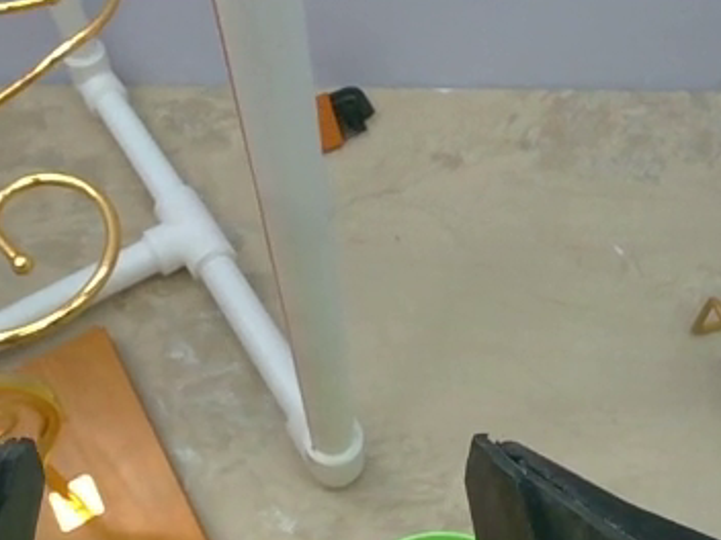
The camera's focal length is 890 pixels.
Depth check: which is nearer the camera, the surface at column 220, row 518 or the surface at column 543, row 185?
The surface at column 220, row 518.
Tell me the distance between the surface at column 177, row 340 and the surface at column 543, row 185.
28 cm.
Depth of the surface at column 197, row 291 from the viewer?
61 cm.
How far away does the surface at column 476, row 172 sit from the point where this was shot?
65 cm.
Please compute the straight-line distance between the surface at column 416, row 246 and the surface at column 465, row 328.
7 cm.
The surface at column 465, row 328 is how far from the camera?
58 cm.
